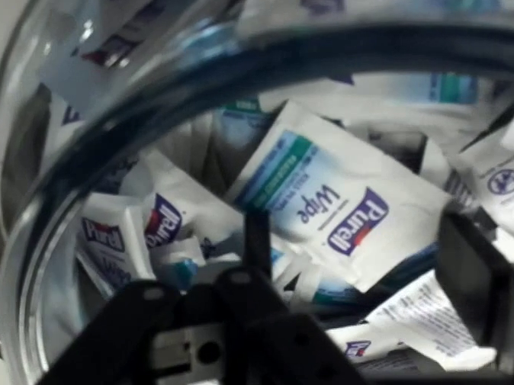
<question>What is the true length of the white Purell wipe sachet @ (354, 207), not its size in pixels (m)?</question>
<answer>around 0.058 m</answer>
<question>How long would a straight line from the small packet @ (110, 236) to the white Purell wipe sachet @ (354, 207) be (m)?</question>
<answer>around 0.071 m</answer>
